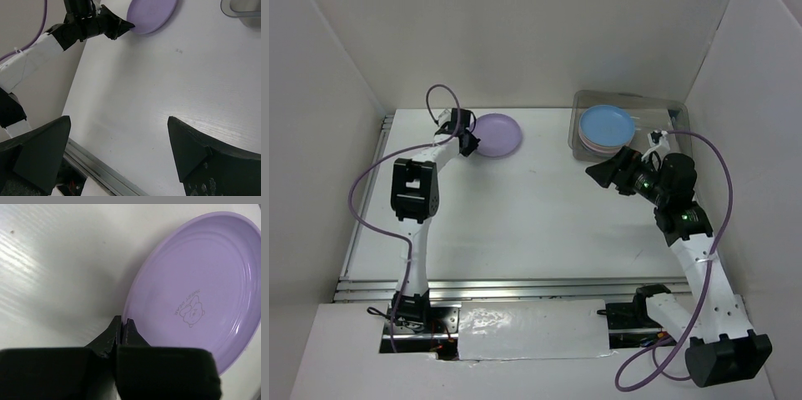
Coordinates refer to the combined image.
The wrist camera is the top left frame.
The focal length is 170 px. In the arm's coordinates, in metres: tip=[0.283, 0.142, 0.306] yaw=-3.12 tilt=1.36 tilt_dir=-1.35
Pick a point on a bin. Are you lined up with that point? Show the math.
Bin: pixel (239, 7)
Spot straight below the gripper: (220, 149)
Gap right in the picture ≈ 0.106 m
Gap up in the picture ≈ 0.250 m
Picture right, in the arm's axes = (cos(yaw), sin(yaw)) = (cos(-3.12), sin(-3.12)) = (-1.000, -0.022)
Picture up, in the arm's axes = (-sin(yaw), cos(yaw)) = (0.022, -1.000)
Move = gap right × picture right + gap up × picture up = 0.106 × (-1.000, -0.022) + 0.250 × (0.022, -1.000) = (-0.100, -0.252) m
New position = tip + move = (0.283, 0.142) + (-0.100, -0.252) = (0.183, -0.110) m
Length of the move = √((-0.100)² + (-0.252)²) = 0.271 m
Lined up (within 0.02 m)? 0.271 ≥ 0.02, so no
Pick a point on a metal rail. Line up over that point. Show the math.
Metal rail: pixel (108, 178)
Spot straight below the gripper: (220, 149)
Gap right in the picture ≈ -0.333 m
Gap up in the picture ≈ -0.058 m
Picture right, in the arm's axes = (cos(yaw), sin(yaw)) = (cos(-3.12), sin(-3.12)) = (-1.000, -0.022)
Picture up, in the arm's axes = (-sin(yaw), cos(yaw)) = (0.022, -1.000)
Move = gap right × picture right + gap up × picture up = -0.333 × (-1.000, -0.022) + (-0.058) × (0.022, -1.000) = (0.332, 0.065) m
New position = tip + move = (0.283, 0.142) + (0.332, 0.065) = (0.615, 0.207) m
Length of the move = √(0.332² + 0.065²) = 0.338 m
Lined up before moving (within 0.02 m)? 0.338 ≥ 0.02, so no
